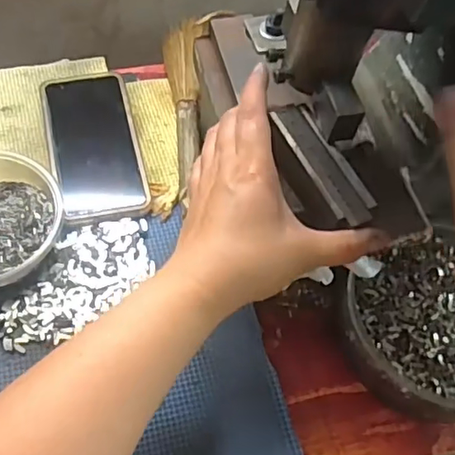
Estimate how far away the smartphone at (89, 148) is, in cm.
48.1
